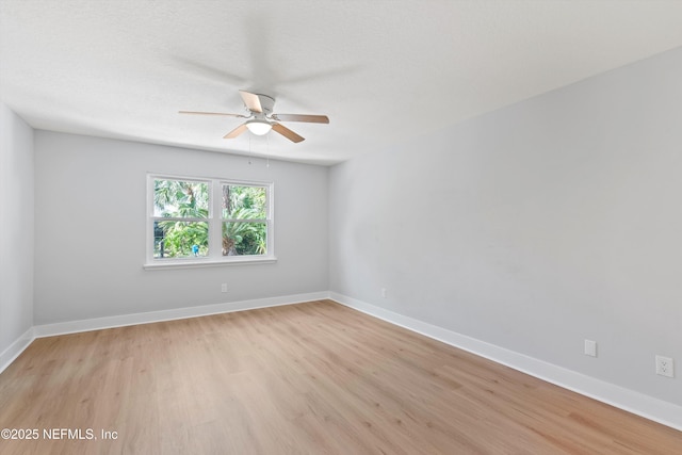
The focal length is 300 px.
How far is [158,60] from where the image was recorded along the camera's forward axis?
209cm

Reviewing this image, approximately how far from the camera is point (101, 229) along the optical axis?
3.87 metres

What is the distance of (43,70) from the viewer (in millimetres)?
2219

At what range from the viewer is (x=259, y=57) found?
2.06m

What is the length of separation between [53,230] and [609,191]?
223 inches

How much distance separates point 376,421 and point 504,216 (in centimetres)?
215

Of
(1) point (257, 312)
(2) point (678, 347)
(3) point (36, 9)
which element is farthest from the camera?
(1) point (257, 312)

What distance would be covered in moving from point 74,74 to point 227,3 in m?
1.59

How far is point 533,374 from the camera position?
104 inches

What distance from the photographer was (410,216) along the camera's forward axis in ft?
12.8

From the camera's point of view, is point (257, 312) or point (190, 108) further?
point (257, 312)

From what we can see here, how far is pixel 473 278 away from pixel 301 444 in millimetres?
2263

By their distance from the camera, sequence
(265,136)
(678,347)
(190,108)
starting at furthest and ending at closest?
(265,136)
(190,108)
(678,347)

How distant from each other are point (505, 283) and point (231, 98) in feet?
10.2

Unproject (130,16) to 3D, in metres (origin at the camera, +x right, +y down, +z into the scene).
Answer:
(-1.16, -1.16, 1.65)

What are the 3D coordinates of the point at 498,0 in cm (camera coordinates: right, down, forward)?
(82, -118, 156)

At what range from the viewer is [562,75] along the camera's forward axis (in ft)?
7.57

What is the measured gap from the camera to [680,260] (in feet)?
6.41

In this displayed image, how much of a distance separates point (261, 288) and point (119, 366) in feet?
7.59

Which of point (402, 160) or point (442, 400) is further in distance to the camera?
point (402, 160)

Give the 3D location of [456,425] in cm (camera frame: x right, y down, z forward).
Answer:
(76, 130, 197)

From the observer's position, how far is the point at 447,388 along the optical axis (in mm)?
2426

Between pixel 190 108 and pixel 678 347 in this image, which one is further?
pixel 190 108
